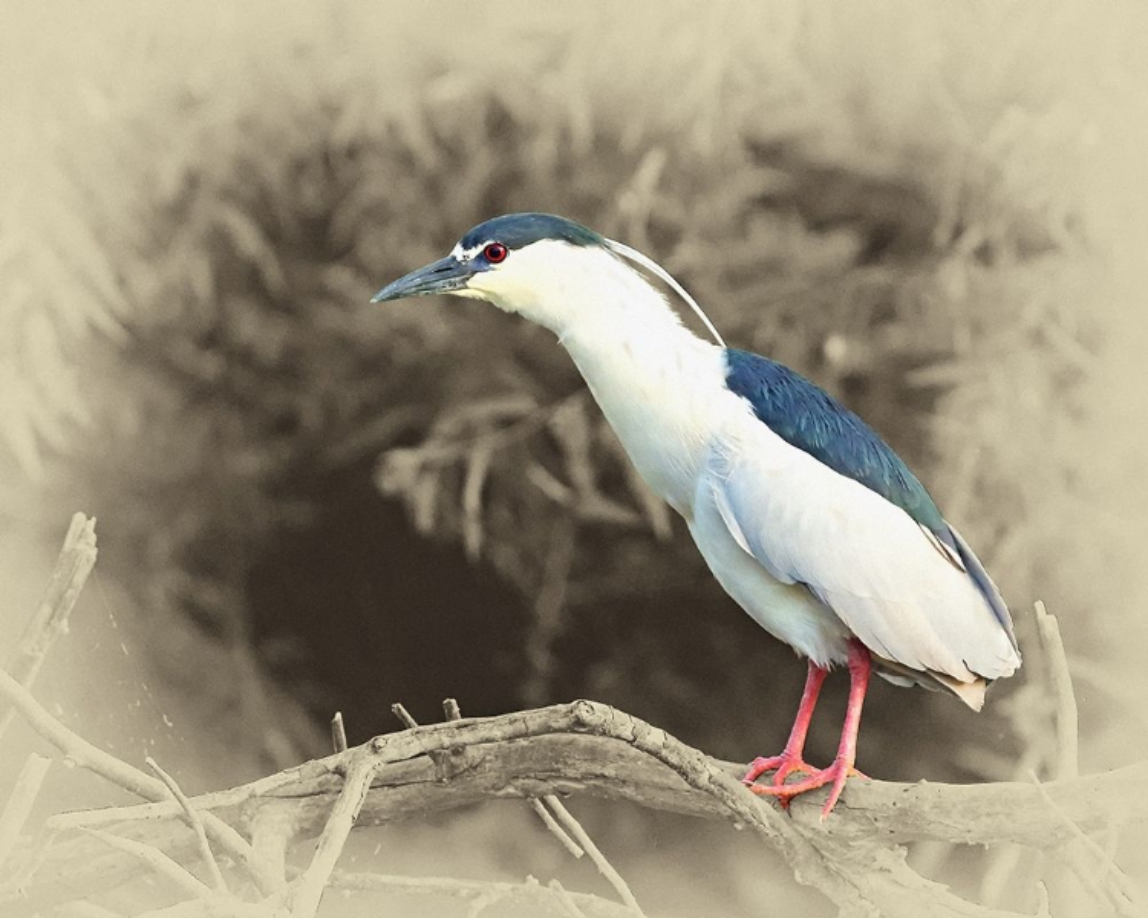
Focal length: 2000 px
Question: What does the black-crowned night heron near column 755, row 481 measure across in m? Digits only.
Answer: 0.13

